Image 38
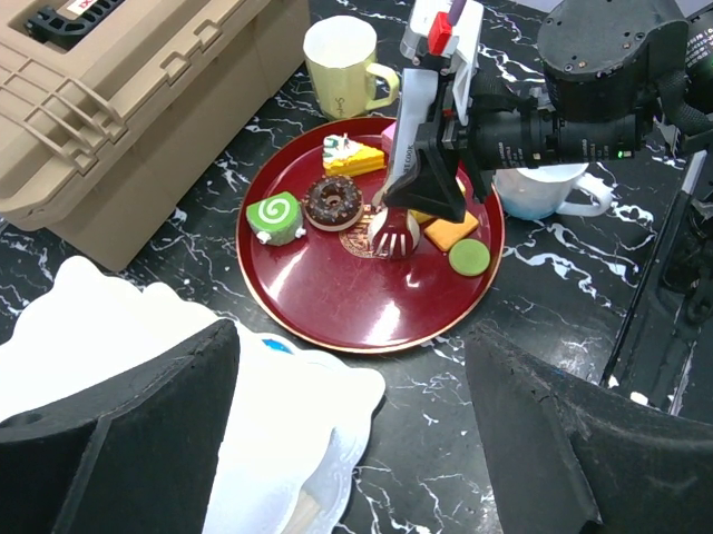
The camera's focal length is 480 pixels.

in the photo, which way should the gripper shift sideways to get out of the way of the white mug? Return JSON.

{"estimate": "left"}

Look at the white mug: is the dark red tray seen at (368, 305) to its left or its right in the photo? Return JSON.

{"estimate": "left"}

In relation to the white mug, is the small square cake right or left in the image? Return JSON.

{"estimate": "left"}

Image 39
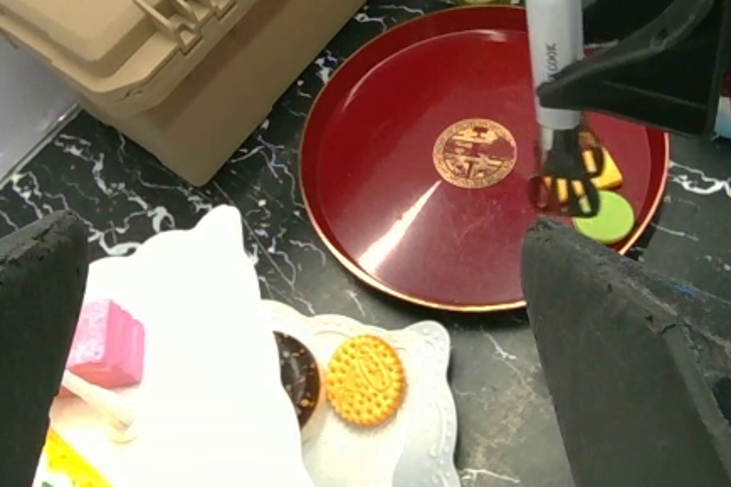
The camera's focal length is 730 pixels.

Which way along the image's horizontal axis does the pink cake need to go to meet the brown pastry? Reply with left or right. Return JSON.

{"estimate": "right"}

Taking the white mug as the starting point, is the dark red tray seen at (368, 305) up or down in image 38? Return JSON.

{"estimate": "down"}

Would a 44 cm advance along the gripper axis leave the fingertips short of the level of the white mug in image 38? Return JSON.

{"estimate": false}

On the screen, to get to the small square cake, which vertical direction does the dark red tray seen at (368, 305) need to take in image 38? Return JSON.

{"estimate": "up"}

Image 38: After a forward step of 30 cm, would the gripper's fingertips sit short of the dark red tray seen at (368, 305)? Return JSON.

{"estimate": false}

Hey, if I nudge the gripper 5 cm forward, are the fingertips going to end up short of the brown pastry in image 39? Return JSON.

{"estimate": true}

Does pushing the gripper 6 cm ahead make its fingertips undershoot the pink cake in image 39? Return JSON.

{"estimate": false}

